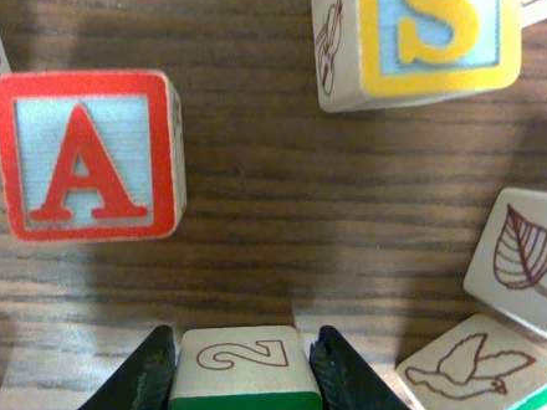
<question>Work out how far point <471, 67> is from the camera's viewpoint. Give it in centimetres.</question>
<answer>7.5 centimetres</answer>
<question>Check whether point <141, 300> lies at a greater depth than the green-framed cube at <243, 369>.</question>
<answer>yes</answer>
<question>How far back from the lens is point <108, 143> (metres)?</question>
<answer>0.066 metres</answer>
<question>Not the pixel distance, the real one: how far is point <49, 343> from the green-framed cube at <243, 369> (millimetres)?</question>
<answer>55 millimetres</answer>
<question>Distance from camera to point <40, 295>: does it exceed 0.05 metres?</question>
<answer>yes</answer>
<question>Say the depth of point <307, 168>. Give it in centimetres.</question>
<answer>10.3 centimetres</answer>
